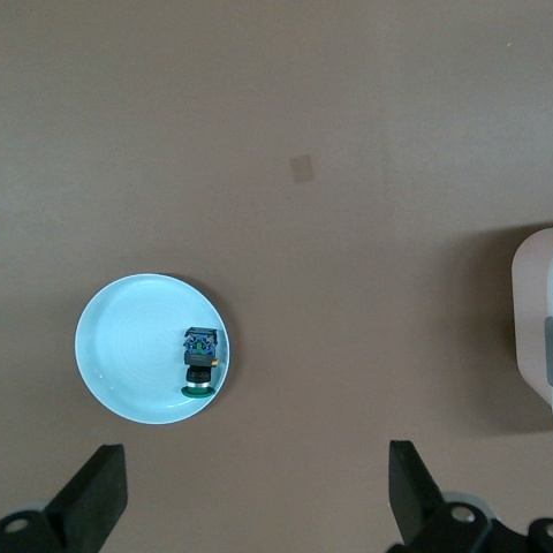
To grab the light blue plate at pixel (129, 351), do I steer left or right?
The light blue plate? left.
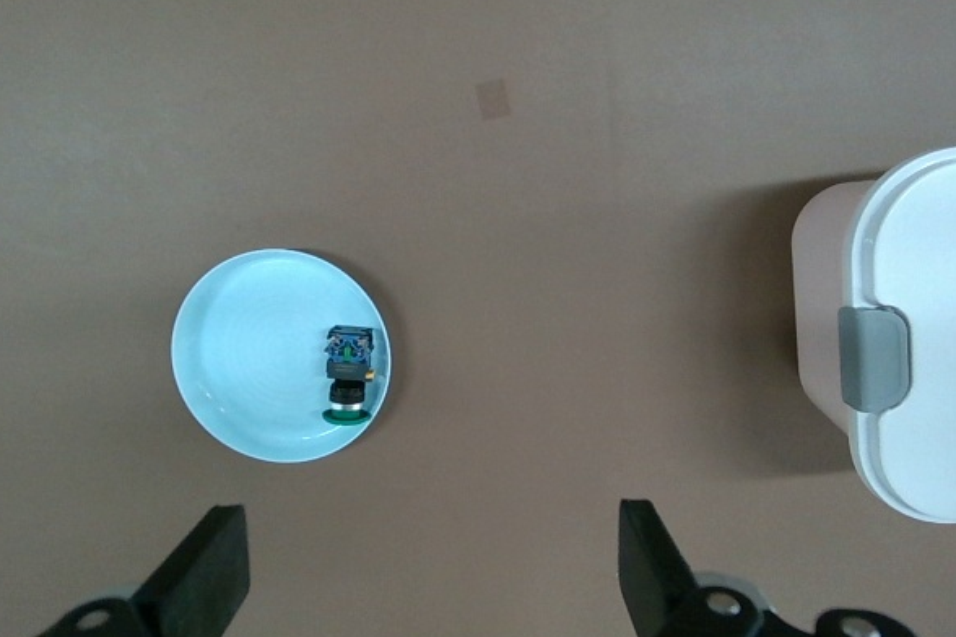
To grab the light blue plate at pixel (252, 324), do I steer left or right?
The light blue plate? left.
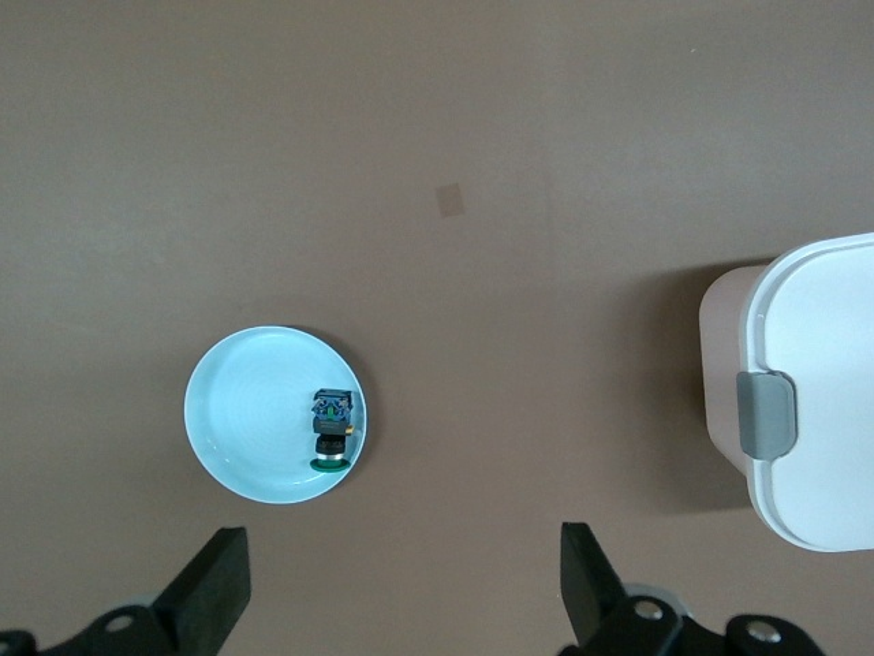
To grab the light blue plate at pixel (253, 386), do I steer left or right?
The light blue plate? left.
